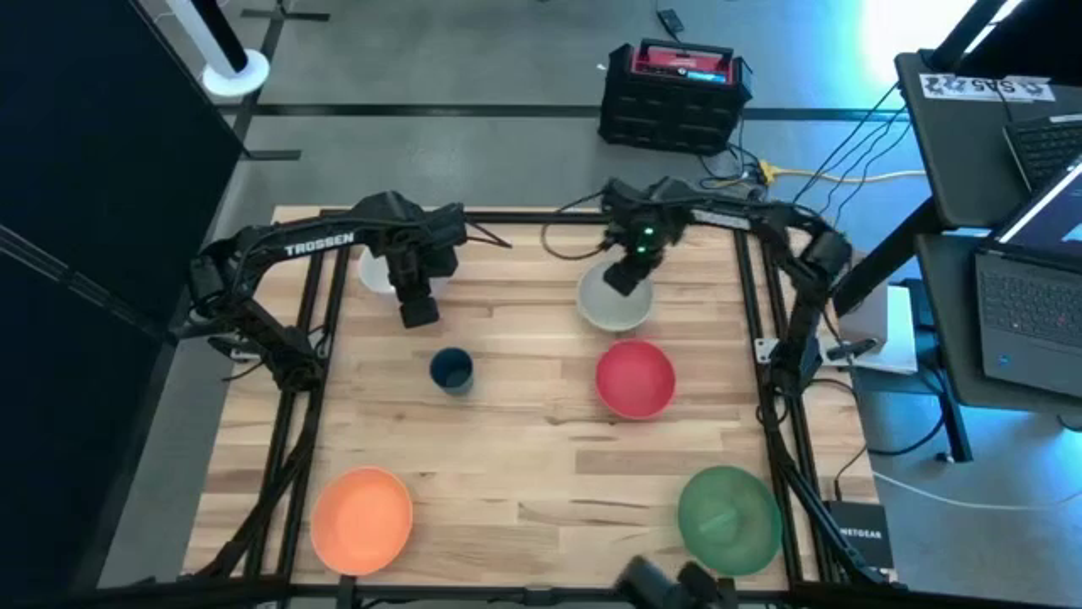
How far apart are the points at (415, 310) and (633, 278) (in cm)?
39.1
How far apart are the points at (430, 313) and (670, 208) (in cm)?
41.8
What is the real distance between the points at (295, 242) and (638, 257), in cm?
57.9
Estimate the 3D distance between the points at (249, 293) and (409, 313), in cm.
24.9
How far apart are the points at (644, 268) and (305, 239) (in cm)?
58.9
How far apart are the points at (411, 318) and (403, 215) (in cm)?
19.6
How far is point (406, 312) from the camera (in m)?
0.883
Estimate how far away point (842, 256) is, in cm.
71.4
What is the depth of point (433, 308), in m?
0.892
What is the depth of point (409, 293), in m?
0.919
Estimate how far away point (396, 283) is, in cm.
90.0
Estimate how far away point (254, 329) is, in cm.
80.1
